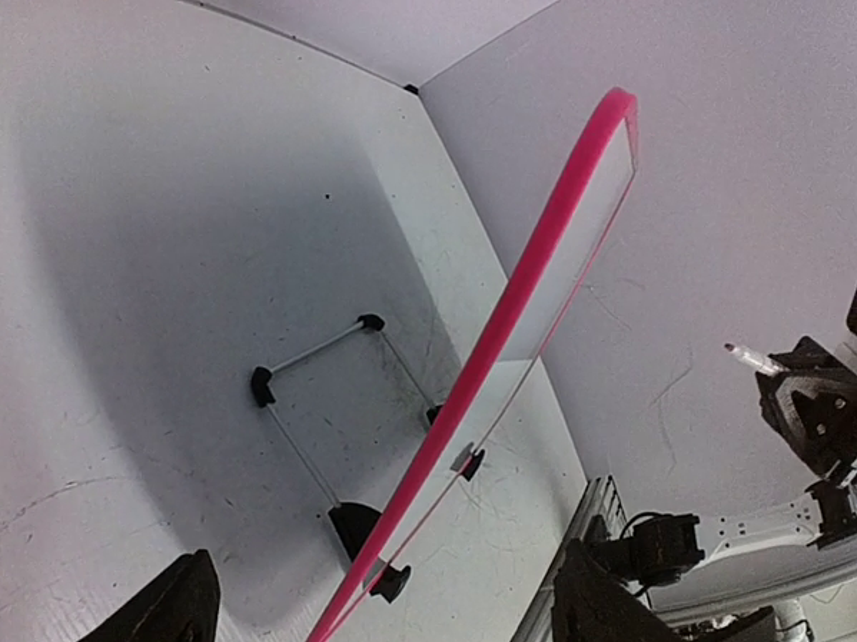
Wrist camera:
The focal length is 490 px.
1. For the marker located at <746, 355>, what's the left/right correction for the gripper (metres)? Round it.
That's 0.19 m to the right.
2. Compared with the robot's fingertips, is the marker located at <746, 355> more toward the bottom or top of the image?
The marker located at <746, 355> is nearer the top of the image than the robot's fingertips.
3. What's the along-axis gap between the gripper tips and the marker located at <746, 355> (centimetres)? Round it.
It's 13 cm.
